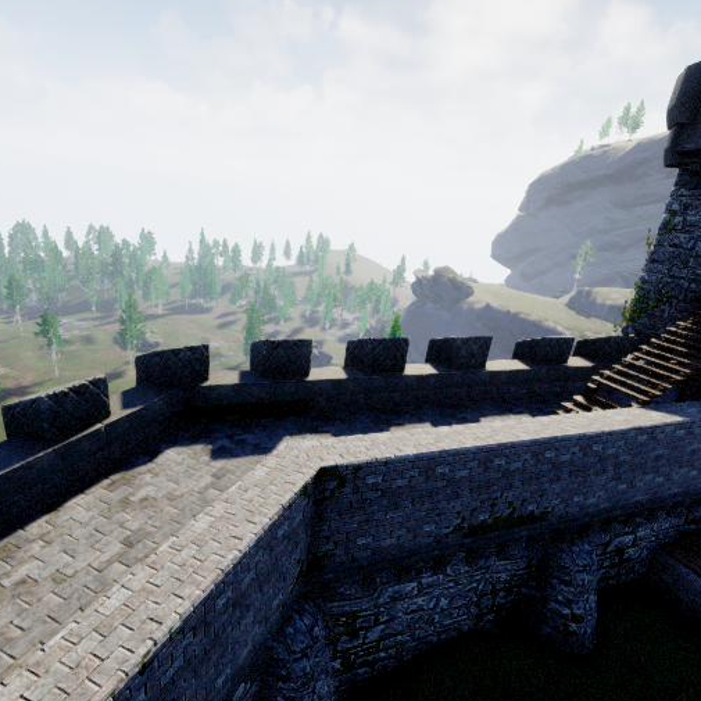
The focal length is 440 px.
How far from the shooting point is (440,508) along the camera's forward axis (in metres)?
9.52

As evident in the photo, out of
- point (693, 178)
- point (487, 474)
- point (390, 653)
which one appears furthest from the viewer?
point (693, 178)

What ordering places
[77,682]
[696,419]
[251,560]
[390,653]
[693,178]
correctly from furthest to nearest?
[693,178] → [696,419] → [390,653] → [251,560] → [77,682]

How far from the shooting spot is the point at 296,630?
28.5ft

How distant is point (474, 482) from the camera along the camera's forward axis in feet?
31.7

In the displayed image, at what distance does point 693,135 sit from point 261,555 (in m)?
20.9

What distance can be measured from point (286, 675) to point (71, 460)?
6.09m

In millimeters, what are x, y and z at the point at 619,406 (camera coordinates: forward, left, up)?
(13265, -7737, -1692)

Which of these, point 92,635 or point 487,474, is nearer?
point 92,635

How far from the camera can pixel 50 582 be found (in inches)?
233

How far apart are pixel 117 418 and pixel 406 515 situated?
6255 millimetres

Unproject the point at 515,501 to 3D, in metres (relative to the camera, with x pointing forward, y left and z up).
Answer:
(10.49, -3.88, -3.63)

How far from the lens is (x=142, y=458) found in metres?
9.13

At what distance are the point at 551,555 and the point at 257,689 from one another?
864 centimetres

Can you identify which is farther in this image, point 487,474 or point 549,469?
point 549,469

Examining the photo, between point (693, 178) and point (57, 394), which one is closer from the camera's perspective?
point (57, 394)

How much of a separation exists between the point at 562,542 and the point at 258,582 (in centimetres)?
976

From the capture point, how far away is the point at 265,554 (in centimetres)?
636

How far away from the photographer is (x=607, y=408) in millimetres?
13517

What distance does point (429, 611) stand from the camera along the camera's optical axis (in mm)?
11436

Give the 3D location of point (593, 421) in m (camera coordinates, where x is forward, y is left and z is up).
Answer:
(11.42, -6.05, -1.85)

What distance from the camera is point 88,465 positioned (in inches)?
318

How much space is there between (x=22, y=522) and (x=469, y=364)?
12.1 meters
